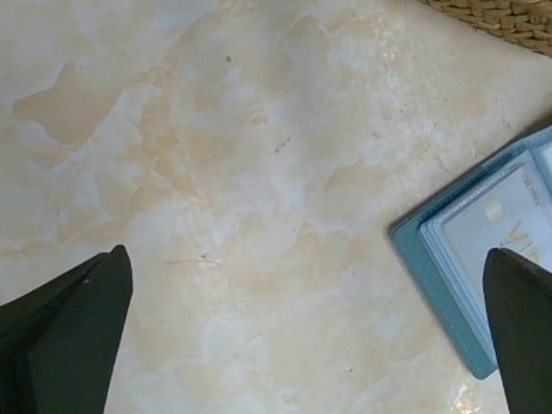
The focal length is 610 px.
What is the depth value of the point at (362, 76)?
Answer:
27.5 cm
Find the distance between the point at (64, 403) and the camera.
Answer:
11.2 cm
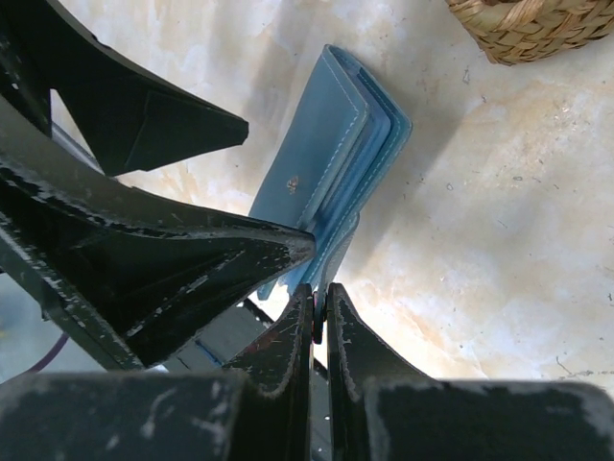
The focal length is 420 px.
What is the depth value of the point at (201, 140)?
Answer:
22.4 cm
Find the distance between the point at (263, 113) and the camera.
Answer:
24.1 cm
